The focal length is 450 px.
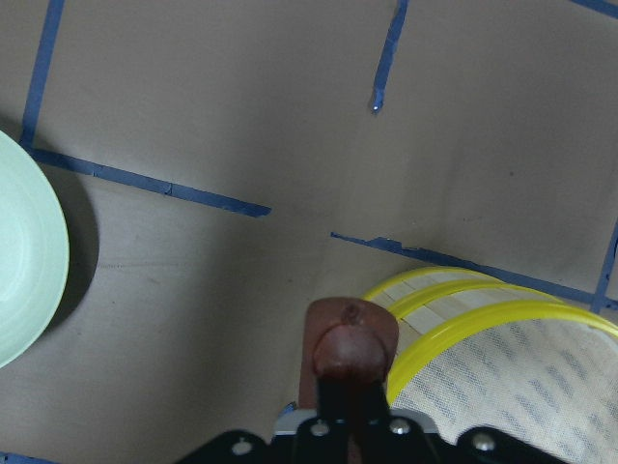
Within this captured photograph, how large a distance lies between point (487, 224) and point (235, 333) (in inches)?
8.97

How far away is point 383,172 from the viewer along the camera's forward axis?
0.362 metres

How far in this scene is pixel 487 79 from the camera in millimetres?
364

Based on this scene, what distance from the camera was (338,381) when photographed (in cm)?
14.5

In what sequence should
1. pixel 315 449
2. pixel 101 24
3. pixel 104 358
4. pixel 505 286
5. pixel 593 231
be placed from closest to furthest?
pixel 315 449 < pixel 505 286 < pixel 101 24 < pixel 104 358 < pixel 593 231

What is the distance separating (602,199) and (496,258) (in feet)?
0.350

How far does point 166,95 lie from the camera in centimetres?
33.7

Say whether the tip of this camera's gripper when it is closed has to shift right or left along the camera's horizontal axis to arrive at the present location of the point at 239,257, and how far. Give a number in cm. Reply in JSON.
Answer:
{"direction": "left", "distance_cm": 6.9}

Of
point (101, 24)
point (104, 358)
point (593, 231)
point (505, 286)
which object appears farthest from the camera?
point (593, 231)

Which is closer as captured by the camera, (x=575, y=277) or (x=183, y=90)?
(x=183, y=90)

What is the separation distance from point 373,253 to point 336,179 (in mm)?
68

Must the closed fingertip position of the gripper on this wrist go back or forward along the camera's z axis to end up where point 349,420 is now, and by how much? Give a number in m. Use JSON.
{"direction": "back", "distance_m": 0.034}

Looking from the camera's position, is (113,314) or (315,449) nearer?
(315,449)

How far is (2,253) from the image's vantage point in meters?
0.331

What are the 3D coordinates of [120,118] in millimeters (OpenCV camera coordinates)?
(-143, -86, 335)

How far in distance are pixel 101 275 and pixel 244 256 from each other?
0.110 m

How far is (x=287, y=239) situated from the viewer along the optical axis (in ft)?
1.178

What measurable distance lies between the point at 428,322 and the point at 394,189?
0.423 ft

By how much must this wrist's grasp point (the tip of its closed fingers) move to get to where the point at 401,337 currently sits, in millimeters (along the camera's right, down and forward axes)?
(42, 6, 114)

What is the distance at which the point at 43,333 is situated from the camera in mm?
345

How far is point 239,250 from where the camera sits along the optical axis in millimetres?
356

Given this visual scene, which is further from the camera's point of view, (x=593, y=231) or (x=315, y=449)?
(x=593, y=231)

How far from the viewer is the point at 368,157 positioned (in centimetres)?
35.9

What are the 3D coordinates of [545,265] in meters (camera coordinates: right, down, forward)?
(0.201, 0.027, 0.386)

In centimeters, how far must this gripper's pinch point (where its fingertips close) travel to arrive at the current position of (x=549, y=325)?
20.1

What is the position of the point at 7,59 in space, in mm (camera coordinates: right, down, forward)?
(-221, -126, 323)

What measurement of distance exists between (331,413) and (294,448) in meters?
0.017
